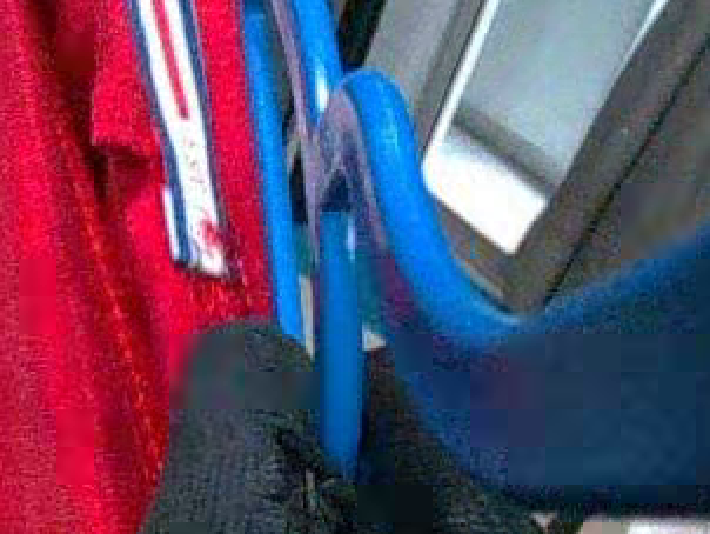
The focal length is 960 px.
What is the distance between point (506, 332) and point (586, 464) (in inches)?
0.40

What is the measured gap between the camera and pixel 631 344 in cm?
6.2

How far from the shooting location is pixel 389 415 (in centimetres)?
7.7

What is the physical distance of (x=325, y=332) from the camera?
8.1 centimetres

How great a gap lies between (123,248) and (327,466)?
6.8cm

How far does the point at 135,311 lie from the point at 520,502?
0.082 metres

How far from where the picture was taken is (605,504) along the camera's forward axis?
0.062 m

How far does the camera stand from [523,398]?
0.064 m

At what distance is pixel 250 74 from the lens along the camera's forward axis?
13.0 centimetres

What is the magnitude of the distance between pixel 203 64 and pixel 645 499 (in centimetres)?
8.7

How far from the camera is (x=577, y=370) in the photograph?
0.063 m

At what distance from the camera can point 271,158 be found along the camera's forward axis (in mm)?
127

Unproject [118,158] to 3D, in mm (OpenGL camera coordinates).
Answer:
(-33, 15, -128)

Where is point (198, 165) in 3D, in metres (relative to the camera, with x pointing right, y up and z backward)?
(-0.021, 0.014, -0.125)

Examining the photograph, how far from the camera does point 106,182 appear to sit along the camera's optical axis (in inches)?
5.19

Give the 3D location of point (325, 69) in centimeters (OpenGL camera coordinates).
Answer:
(-0.3, 2.0, -9.7)

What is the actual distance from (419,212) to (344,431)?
0.020 m
